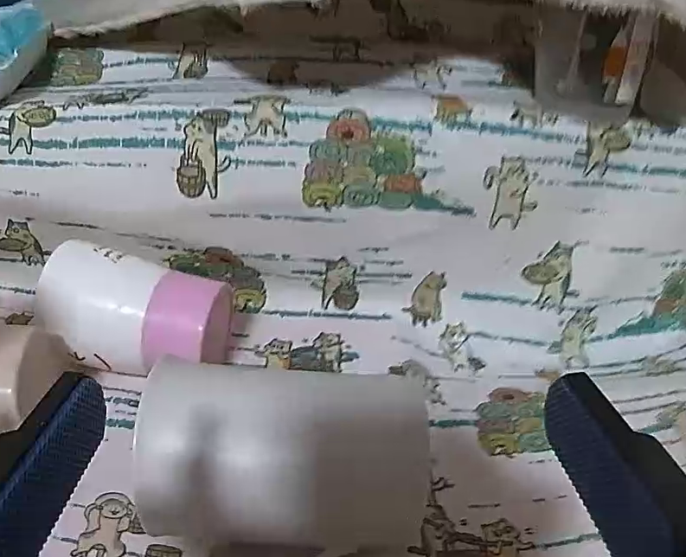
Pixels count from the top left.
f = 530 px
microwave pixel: Can't see any microwave
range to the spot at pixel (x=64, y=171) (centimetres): 31
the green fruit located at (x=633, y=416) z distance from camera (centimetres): Not found
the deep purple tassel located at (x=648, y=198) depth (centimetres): Not found
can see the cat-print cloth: Yes
